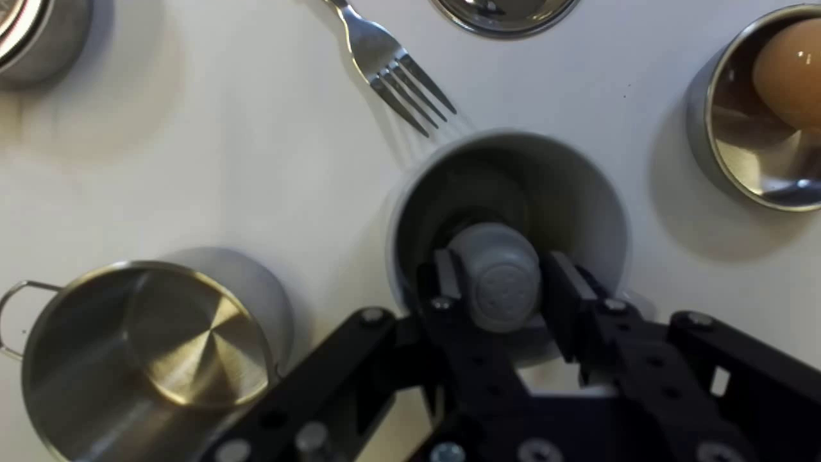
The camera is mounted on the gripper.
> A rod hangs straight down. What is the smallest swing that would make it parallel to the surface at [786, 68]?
53°
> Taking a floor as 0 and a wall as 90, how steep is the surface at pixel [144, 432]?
87°
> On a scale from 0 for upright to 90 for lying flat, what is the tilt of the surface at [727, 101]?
83°
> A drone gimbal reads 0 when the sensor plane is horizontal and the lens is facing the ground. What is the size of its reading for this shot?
6°
